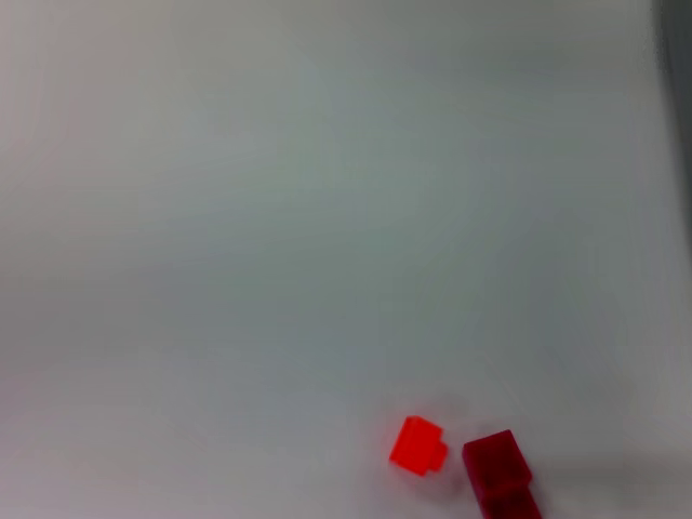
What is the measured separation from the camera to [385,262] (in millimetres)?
230

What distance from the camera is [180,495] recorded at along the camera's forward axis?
20.6 centimetres

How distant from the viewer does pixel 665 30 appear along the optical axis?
257 mm

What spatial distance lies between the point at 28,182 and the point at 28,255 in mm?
27

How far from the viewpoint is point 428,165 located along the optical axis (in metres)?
0.24

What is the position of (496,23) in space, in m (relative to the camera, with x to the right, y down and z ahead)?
(0.056, -0.093, 0.258)

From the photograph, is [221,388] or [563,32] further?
[563,32]

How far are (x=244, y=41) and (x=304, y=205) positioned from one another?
0.07 m

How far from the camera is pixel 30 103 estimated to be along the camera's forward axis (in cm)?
23.7

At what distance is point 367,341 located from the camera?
222 mm

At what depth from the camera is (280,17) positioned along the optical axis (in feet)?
0.83

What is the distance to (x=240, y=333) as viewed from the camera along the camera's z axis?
0.22m

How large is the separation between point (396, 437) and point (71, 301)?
116 millimetres

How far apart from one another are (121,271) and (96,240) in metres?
0.01

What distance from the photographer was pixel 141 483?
0.673 feet

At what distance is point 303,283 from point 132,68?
103 millimetres

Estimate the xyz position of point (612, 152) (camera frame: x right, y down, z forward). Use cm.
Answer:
(9.7, -4.1, 24.6)

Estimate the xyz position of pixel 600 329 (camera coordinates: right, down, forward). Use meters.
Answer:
(0.086, 0.023, 0.228)

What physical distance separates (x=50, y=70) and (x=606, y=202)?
208 mm
